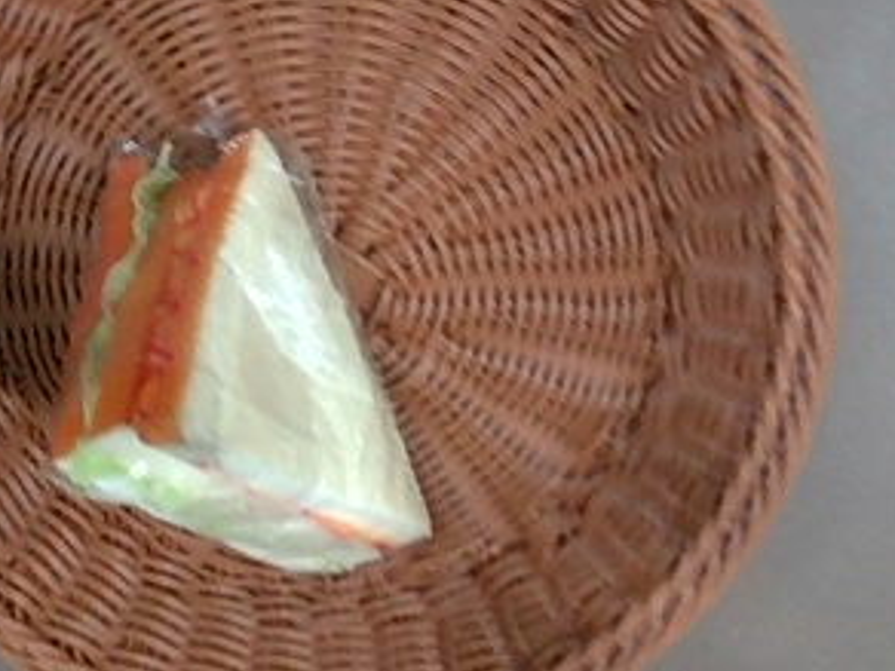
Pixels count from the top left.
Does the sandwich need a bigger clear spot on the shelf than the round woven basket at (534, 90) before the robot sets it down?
No
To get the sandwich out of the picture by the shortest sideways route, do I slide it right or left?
Left
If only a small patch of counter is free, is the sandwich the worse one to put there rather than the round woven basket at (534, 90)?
No
